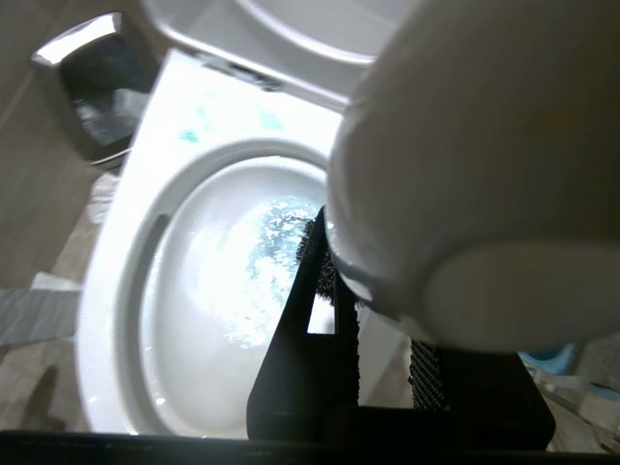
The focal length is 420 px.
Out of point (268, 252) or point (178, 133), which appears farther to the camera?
point (268, 252)

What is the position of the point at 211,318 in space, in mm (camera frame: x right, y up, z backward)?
(-142, -125, -617)

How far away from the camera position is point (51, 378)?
3.085 ft

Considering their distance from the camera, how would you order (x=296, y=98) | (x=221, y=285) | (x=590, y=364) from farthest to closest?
(x=590, y=364) → (x=221, y=285) → (x=296, y=98)

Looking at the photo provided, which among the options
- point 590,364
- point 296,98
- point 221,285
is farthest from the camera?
point 590,364

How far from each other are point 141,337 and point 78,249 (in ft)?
1.67

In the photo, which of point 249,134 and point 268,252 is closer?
point 249,134

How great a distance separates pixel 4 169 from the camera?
2.386 feet

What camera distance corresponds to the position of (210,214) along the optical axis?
0.60 m

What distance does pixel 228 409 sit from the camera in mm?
565

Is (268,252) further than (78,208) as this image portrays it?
No

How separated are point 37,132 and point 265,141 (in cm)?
49.5

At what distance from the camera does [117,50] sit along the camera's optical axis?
2.309 feet

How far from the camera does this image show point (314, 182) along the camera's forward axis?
571mm

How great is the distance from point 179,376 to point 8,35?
0.56 meters

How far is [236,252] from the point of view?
641 millimetres

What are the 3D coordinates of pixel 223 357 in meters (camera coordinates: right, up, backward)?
(-0.121, -0.176, -0.594)

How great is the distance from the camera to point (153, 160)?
507 mm

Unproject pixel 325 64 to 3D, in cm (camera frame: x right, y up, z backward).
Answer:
(1.6, 16.4, -40.3)

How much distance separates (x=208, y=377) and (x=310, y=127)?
0.36m

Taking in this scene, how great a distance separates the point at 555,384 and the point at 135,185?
72.8 centimetres

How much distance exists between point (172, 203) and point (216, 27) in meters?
0.22

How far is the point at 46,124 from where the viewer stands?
0.77m
